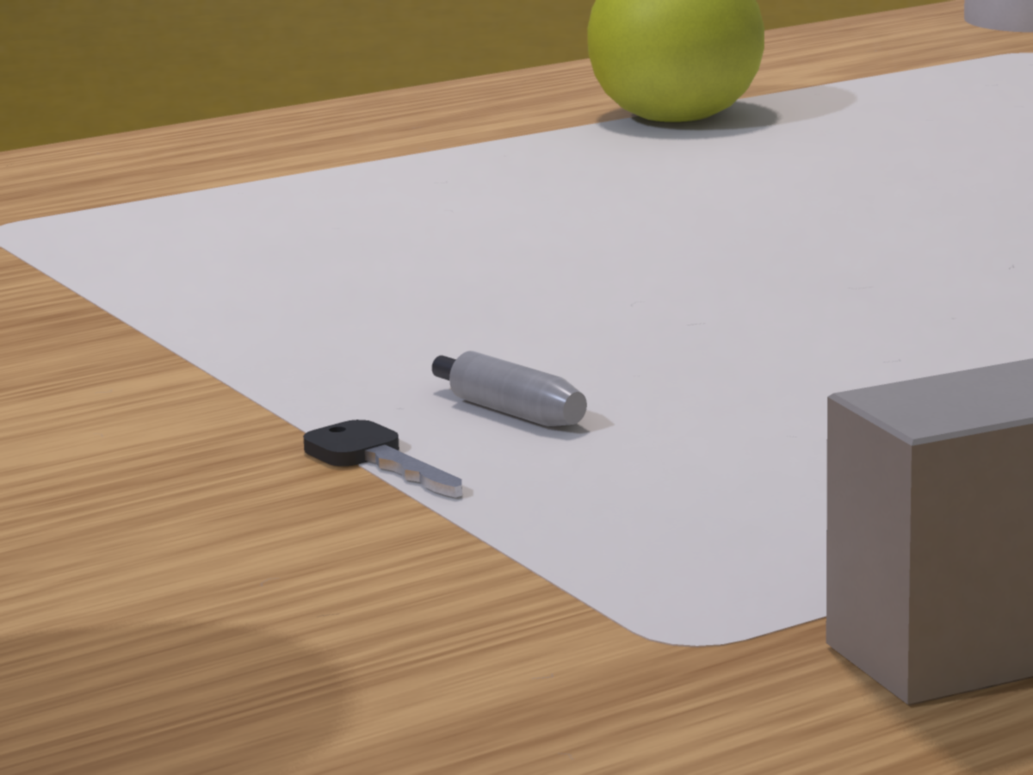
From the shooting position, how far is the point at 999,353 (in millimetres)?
646

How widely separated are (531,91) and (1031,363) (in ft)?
1.631

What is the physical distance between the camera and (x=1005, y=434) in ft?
1.476

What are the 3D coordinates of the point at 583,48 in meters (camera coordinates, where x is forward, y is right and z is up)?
(4.165, 0.107, 0.544)

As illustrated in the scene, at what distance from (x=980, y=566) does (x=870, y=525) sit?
2.1 centimetres

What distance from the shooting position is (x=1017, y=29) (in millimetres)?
1033

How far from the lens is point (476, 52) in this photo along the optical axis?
4161 millimetres

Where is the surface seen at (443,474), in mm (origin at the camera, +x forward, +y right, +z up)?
(569, -16, -19)

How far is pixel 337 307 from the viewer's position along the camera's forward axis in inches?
27.66

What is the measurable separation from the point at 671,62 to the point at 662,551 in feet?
1.206

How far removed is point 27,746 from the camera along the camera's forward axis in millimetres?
457

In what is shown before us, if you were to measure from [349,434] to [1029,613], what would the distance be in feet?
0.614

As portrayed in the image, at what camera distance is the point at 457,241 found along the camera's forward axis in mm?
762

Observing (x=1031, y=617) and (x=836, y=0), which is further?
(x=836, y=0)

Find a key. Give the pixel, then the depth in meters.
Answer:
(377, 449), 0.586 meters

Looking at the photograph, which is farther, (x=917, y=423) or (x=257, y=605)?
(x=257, y=605)

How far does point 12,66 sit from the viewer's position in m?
4.183

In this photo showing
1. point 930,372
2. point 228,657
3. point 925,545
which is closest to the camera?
point 925,545
